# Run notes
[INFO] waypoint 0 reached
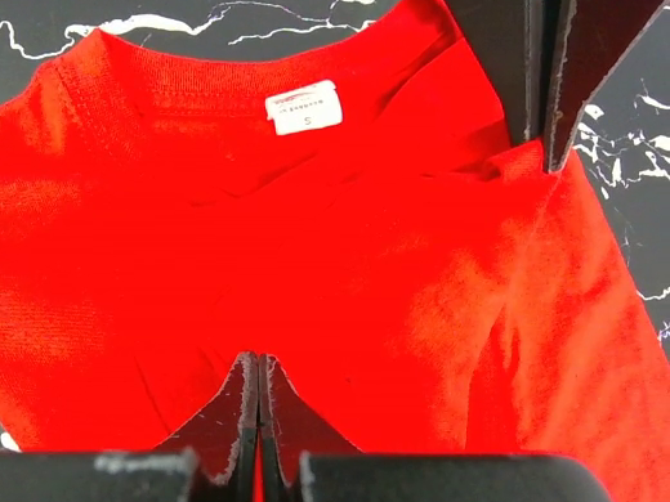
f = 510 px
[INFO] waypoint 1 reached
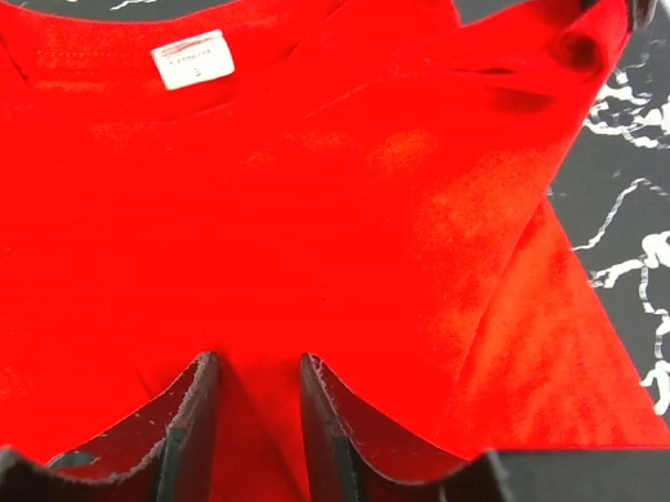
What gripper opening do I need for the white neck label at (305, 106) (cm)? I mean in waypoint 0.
1.5 cm
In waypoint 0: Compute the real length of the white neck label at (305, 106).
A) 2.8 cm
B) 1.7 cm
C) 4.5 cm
A) 2.8 cm
